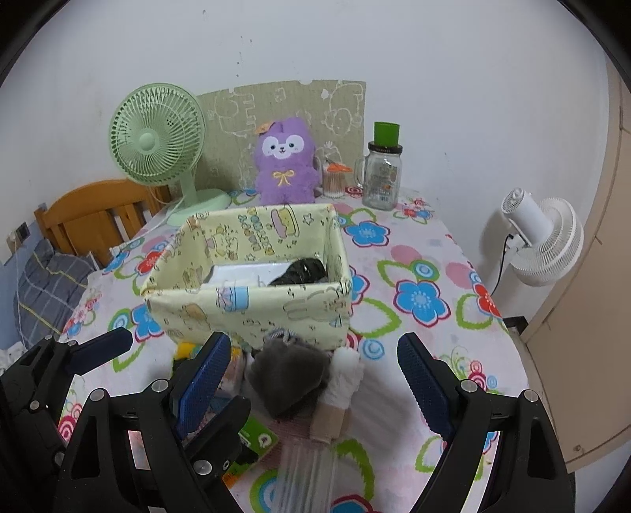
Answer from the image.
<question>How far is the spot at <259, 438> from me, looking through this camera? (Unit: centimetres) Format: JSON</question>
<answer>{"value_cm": 15.8}</answer>
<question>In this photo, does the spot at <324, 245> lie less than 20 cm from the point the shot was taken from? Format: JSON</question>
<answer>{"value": false}</answer>
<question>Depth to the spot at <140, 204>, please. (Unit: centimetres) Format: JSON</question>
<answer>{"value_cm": 63.4}</answer>
